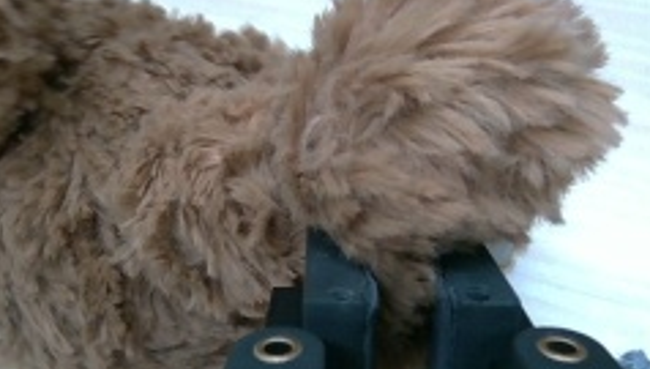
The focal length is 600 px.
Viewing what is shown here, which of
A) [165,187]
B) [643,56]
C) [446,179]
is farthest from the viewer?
[643,56]

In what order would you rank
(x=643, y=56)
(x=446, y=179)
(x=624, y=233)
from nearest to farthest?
(x=446, y=179) → (x=624, y=233) → (x=643, y=56)

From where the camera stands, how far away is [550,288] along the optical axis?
0.819ft

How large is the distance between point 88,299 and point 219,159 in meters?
0.060

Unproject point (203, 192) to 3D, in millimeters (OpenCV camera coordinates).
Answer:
(-22, 2, 107)

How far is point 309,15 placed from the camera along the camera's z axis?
38.0cm

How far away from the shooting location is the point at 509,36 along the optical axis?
0.090 m

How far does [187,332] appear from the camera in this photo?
0.460 feet

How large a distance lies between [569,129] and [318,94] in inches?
1.52

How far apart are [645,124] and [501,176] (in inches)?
10.19

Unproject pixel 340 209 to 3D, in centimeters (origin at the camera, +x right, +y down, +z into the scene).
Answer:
(0.2, 0.4, 8.8)

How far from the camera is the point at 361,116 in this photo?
0.294 ft

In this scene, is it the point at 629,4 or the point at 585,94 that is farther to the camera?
the point at 629,4

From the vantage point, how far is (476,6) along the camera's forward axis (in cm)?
9.4

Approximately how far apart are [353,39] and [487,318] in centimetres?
4.8

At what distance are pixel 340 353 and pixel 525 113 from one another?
44 mm

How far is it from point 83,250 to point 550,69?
111mm

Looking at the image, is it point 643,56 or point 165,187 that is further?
point 643,56

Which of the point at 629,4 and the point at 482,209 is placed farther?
the point at 629,4

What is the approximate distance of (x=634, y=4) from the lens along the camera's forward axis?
36.9 cm

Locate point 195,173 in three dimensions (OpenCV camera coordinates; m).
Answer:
(-0.024, -0.002, 0.110)

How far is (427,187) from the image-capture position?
0.281ft

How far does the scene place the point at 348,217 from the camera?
3.46 inches
